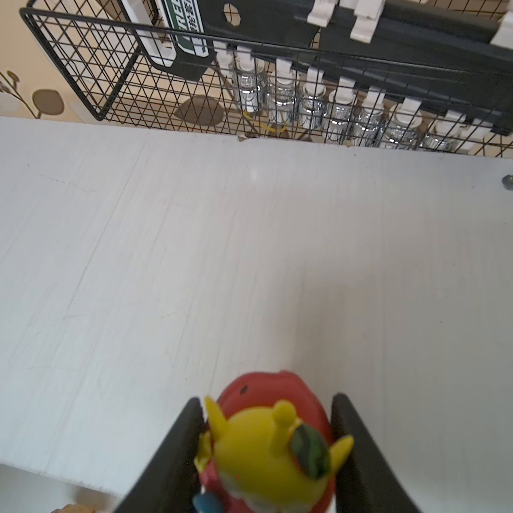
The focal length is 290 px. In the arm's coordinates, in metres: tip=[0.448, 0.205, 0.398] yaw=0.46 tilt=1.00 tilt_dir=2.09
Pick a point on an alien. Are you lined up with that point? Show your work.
Alien: pixel (265, 448)
Spot straight below the gripper: (261, 415)
Error right in the image ≈ 0.003 m
Error up in the image ≈ -0.007 m
Image right, in the arm's axes = (cos(yaw), sin(yaw)) = (cos(0.46), sin(0.46)) = (0.896, 0.444)
Image up, in the arm's axes = (-sin(yaw), cos(yaw)) = (-0.444, 0.896)
Move = error right · image right + error up · image up = 0.003 · (0.896, 0.444) + (-0.007) · (-0.444, 0.896) = (0.006, -0.005) m
Target = tip + move = (0.448, 0.205) + (0.006, -0.005) = (0.454, 0.200) m
Distance to move = √(0.006² + (-0.005)²) = 0.008 m
Lined up (within 0.02 m)? 0.008 < 0.02, so yes
